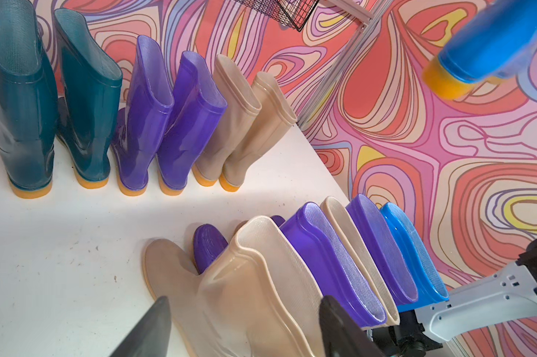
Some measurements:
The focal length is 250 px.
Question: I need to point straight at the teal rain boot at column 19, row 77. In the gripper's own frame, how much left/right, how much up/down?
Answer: 25.1 centimetres to the left and 5.1 centimetres up

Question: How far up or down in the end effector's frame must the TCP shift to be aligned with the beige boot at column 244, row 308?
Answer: 17.3 centimetres down

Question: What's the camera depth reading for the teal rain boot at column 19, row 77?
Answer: Approx. 27.4 centimetres

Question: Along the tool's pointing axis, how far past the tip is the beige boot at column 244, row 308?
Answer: Approx. 12.5 centimetres

